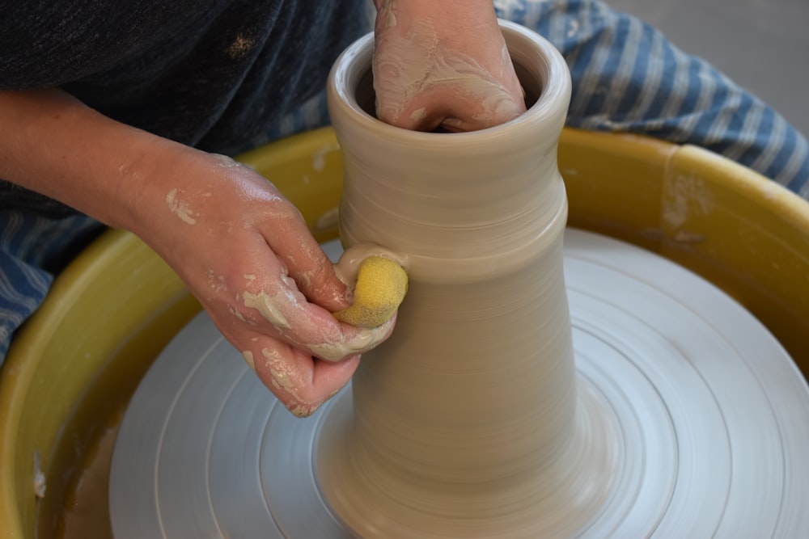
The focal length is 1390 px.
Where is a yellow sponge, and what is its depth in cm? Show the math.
Position in the image: (375, 292)
Endpoints: (356, 326), (394, 262)
Span in pixels = sqrt((394 - 356)**2 + (326 - 262)**2) = 74 px
Physical span ~ 3.6 cm
Depth = focal length * physical span / span in pixels = 1390 * 3.6 / 74 = 67.6 cm
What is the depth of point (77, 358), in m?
0.912
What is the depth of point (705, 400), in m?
0.857
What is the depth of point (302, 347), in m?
0.684
